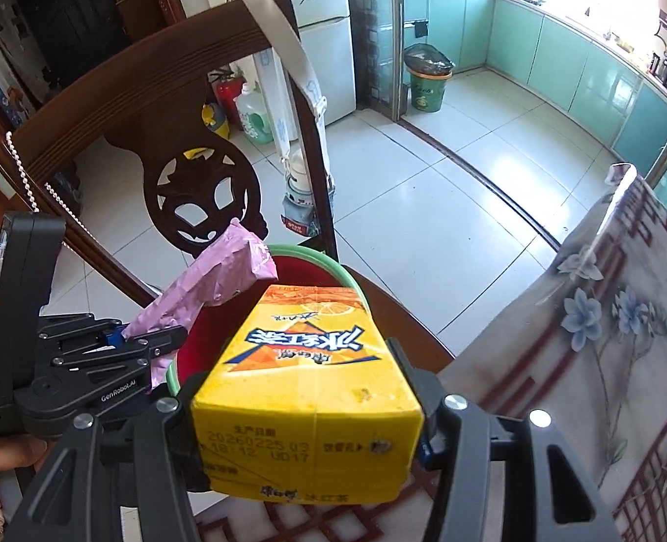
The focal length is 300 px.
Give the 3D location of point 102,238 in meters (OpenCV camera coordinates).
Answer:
(-1.278, -0.179, 1.313)

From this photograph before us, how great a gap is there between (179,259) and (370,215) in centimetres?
83.7

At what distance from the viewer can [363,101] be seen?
160.7 cm

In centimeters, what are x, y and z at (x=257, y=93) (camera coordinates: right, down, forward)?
(-38.2, -92.3, 133.9)

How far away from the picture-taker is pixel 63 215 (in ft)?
0.856

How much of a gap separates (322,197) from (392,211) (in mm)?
780

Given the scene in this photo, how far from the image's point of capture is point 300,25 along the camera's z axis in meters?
0.990

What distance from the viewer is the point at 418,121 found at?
1.537 m

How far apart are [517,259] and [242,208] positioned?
109.2 centimetres

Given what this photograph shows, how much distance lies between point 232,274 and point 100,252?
25.7 centimetres

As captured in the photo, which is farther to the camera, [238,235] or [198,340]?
[198,340]

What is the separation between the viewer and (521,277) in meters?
1.032

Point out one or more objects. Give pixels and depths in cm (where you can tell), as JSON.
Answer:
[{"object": "bin", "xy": [308, 265], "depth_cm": 36.3}, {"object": "flowered tablecloth", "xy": [609, 353]}]

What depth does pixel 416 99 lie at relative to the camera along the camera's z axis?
5.046 feet

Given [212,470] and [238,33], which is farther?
[238,33]

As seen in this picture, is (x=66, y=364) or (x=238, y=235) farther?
(x=238, y=235)

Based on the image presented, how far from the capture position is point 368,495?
68mm

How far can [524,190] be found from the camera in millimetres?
1244
